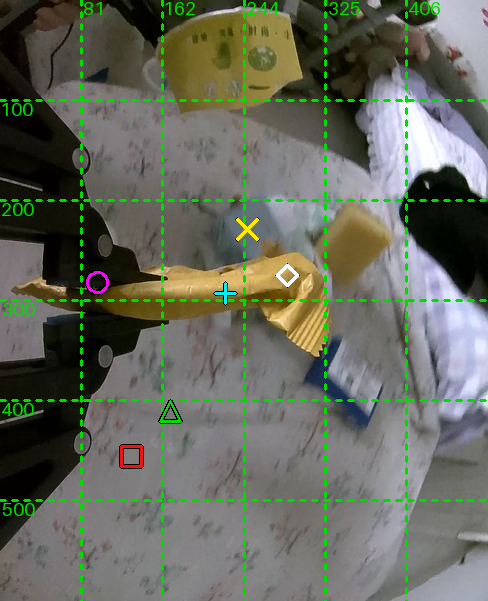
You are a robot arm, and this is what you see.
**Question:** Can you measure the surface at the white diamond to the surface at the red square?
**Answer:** 17.9 cm.

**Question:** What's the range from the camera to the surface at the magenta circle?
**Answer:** 7.2 cm.

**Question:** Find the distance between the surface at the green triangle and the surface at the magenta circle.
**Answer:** 14.3 cm.

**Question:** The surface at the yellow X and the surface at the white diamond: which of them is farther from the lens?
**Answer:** The surface at the yellow X.

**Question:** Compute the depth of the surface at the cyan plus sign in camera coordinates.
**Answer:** 8.4 cm.

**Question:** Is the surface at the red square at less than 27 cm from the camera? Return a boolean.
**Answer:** True

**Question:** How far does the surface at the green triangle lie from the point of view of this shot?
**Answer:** 17.9 cm.

